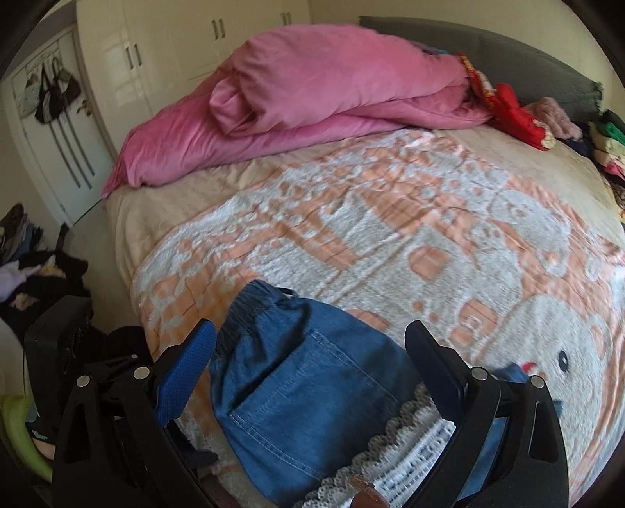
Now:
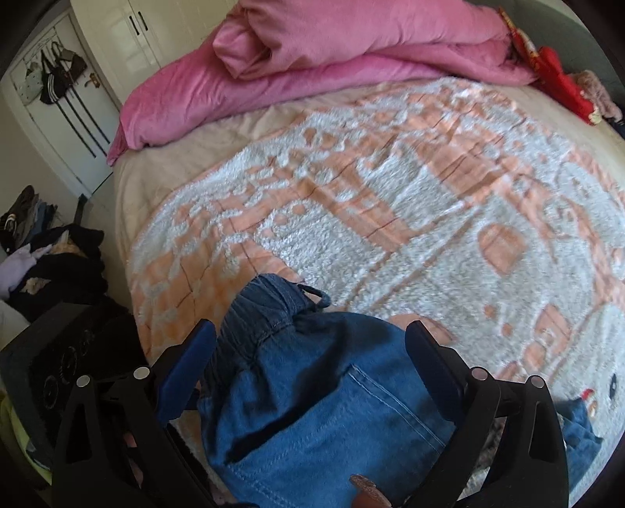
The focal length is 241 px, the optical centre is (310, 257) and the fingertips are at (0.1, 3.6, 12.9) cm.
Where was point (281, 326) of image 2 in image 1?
[269, 304]
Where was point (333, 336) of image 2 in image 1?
[301, 311]
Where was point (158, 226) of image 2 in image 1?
[163, 253]
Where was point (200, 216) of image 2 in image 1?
[201, 247]
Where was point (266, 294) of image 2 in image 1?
[259, 289]
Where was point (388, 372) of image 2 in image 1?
[338, 336]
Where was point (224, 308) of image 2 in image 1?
[224, 311]
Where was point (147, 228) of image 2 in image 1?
[153, 255]
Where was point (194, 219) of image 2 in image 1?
[196, 249]
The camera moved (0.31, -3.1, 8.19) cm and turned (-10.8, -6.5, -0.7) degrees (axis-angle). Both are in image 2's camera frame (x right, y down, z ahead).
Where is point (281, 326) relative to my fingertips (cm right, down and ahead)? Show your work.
Match in image 1: (269, 304)
Lens distortion: small
With the camera's turn undone = (269, 304) rotated by (10.8, 6.5, 0.7) degrees = (297, 257)
Shift in y = 257 - 326 = -69 px
Pixels from centre = 257 - 257 = 0 px
Depth = (focal length * move down - pixels from centre * move ahead) / shift = (241 * (-3.1) - 0 * 8.19) / (-69) = (-747.1 - 0) / (-69) = -747.1 / (-69) = 10.8 cm
Right of the camera = (x - centre x) * depth / focal length = (281 - 310) * 10.8 / 241 = -1.3 cm
Down from the camera = (y - centre y) * depth / focal length = (326 - 257) * 10.8 / 241 = 3.1 cm
From the fingertips = (right, down, depth) - fingertips = (-1.3, 3.1, 10.8) - (0.1, 3.6, 12.9) = (-1.4, -0.5, -2.1) cm
Between the fingers? yes
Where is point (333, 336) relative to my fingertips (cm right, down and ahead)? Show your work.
Match in image 1: (301, 311)
Lens distortion: small
With the camera's turn undone = (301, 311) rotated by (10.8, 6.5, 0.7) degrees = (328, 265)
Shift in y = 265 - 336 = -71 px
Pixels from centre = 265 - 257 = 8 px
Depth = (focal length * move down - pixels from centre * move ahead) / shift = (241 * (-3.1) - 8 * 8.19) / (-71) = (-747.1 - 65.52) / (-71) = -812.62 / (-71) = 11.4 cm
Right of the camera: about 1.2 cm
Down from the camera: about 3.9 cm
From the fingertips = (right, down, depth) - fingertips = (1.2, 3.9, 11.4) - (0.1, 3.6, 12.9) = (1.1, 0.3, -1.5) cm
Between the fingers? yes
